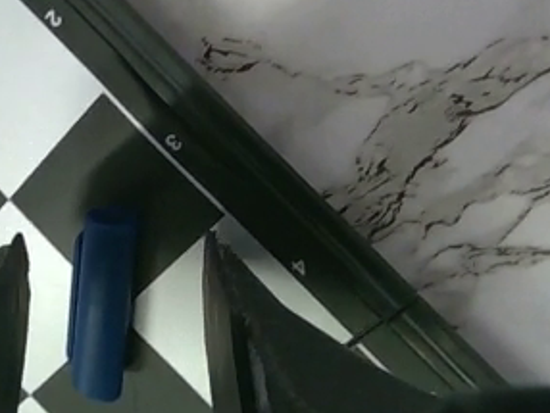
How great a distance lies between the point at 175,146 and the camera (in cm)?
15.1

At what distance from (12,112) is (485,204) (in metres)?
0.101

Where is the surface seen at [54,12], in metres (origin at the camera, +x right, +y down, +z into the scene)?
(-0.044, -0.039, 0.147)

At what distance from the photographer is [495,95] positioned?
158mm

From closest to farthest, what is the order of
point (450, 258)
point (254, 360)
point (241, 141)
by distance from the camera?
1. point (254, 360)
2. point (241, 141)
3. point (450, 258)

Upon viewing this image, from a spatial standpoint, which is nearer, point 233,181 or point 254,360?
point 254,360

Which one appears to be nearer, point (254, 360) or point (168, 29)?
point (254, 360)

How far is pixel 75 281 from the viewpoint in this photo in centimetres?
15.8

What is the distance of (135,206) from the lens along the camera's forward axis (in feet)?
0.515

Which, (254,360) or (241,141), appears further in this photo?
(241,141)

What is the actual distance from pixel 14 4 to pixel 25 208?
0.147 ft

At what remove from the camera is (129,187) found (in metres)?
0.156

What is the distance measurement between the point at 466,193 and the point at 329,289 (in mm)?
36

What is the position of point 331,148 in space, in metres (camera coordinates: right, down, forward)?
(0.012, -0.013, 0.168)

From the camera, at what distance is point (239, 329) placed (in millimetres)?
99

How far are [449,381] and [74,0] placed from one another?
105 millimetres

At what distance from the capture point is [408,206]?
168 mm

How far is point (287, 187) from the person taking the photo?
0.493ft

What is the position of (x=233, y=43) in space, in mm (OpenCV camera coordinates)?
(-9, -36, 164)

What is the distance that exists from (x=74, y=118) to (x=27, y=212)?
0.084 ft

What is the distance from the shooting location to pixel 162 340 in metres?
0.166

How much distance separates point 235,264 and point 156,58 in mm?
45

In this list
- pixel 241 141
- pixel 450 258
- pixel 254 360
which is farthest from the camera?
pixel 450 258
